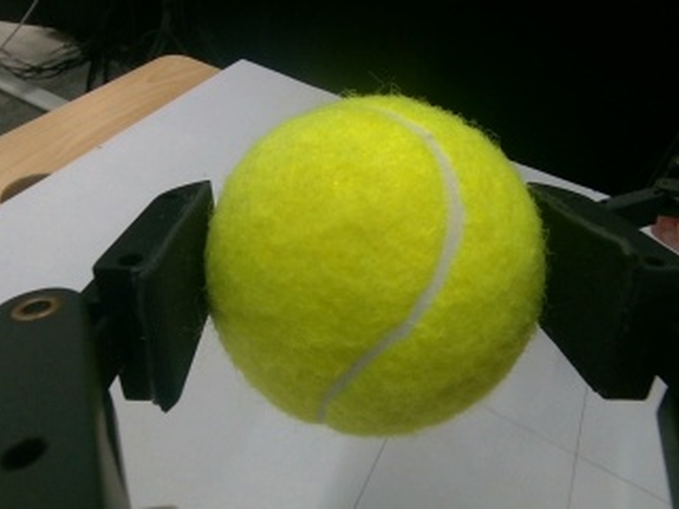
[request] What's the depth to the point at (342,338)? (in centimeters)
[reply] 7.7 cm
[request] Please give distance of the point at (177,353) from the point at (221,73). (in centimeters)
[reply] 45.5 cm
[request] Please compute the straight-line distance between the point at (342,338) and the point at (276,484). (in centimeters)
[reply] 17.2 cm
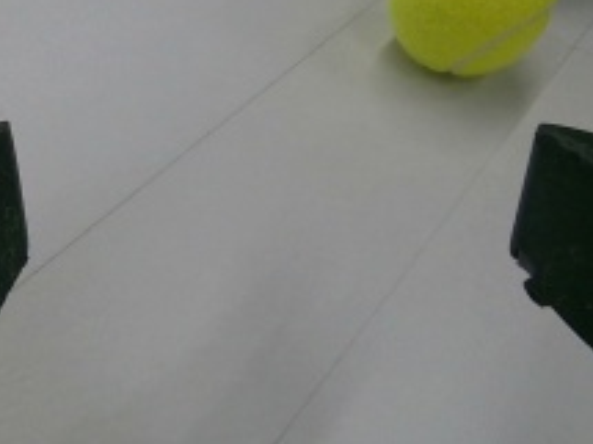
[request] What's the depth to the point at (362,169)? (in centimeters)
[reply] 23.3 cm
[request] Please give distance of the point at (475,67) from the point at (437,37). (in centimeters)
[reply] 2.4 cm
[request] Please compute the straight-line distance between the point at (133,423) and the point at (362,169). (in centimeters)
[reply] 12.5 cm
